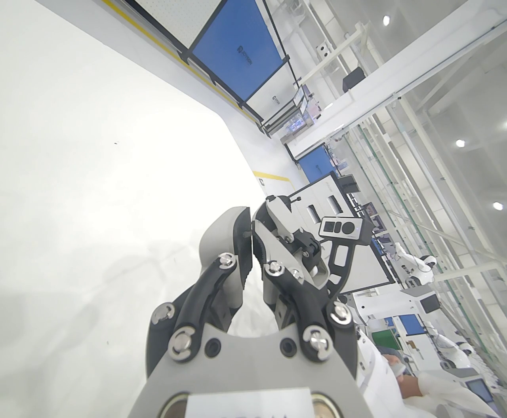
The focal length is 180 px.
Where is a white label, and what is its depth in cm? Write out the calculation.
Pixel: (279, 402)
Edge pixels: (187, 402), (311, 402)
Size in the image = 311 - 187 = 124 px
Physical size ~ 3.3 cm
Depth = focal length * physical size / size in the image = 180 * 3.3 / 124 = 4.8 cm
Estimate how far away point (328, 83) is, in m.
3.497
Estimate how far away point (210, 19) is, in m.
1.836
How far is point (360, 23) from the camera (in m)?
2.943
